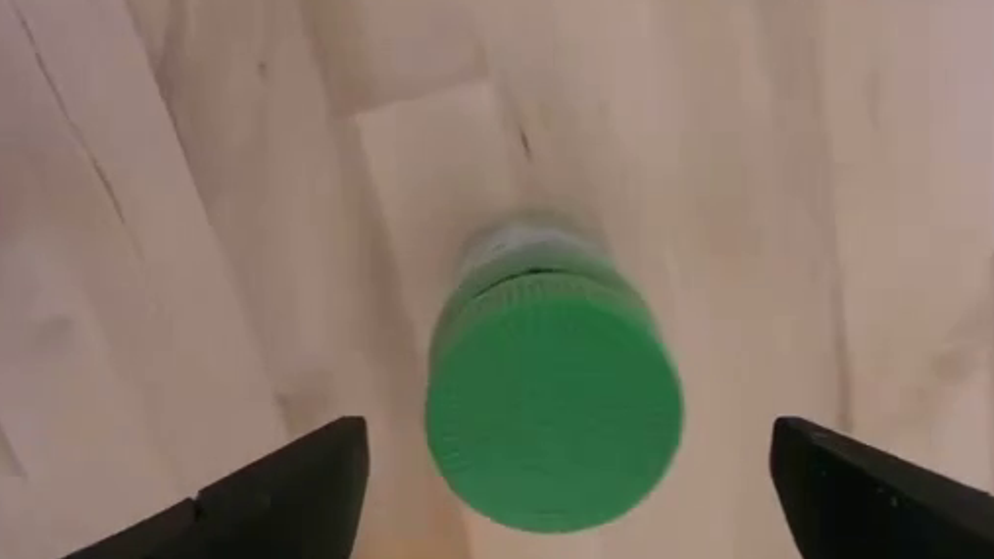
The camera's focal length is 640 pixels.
Determine the displacement, expressed in the gripper frame, that brings the fingertips to the green-capped bottle at x=555, y=395. Measure in cm.
left 0.4 centimetres, up 1.1 centimetres and back 0.5 centimetres
